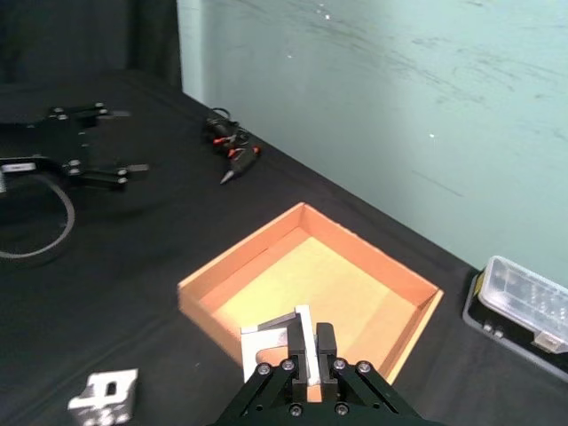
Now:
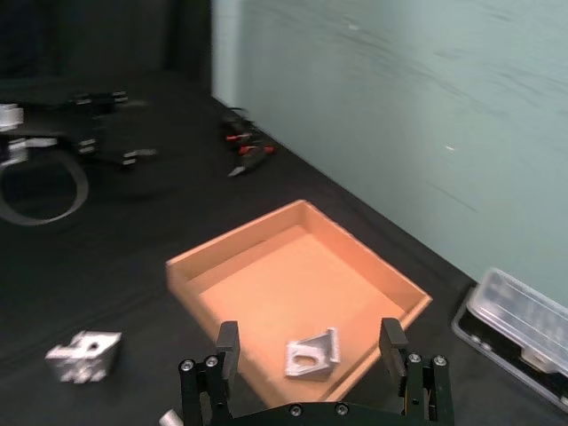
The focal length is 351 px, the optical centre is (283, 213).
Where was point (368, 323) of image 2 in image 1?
[384, 324]
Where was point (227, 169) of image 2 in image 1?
[218, 176]
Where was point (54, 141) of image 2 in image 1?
[36, 164]
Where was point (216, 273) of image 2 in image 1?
[226, 289]
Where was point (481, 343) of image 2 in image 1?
[493, 331]
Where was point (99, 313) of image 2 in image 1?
[110, 348]
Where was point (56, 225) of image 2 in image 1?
[44, 255]
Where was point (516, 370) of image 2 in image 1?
[529, 354]
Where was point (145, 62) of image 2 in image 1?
[109, 62]
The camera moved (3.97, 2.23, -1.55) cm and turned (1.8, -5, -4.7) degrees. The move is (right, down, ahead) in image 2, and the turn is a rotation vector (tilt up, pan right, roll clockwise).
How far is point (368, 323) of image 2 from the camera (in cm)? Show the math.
In image 1: (384, 324)
Lens distortion: small
With the camera's turn undone = (384, 324) rotated by (-1.8, 5, 4.7) degrees = (409, 349)
Shift in x = 409 - 368 = 41 px
Pixels from centre = 409 - 283 = 126 px
Depth = (focal length * move right - pixels from centre * move ahead) / shift = (351 * 3.97 - 126 * (-1.55)) / 41 = (1393.47 - (-195.3)) / 41 = 1588.77 / 41 = 38.8 cm
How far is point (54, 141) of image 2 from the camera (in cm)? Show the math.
In image 1: (36, 164)
Lens distortion: small
With the camera's turn undone = (36, 164) rotated by (-1.8, 5, 4.7) degrees = (84, 160)
Shift in x = 84 - 54 = 30 px
Pixels from centre = 84 - 283 = -199 px
Depth = (focal length * move right - pixels from centre * move ahead) / shift = (351 * 3.97 - (-199) * (-1.55)) / 30 = (1393.47 - 308.45) / 30 = 1085.02 / 30 = 36.2 cm
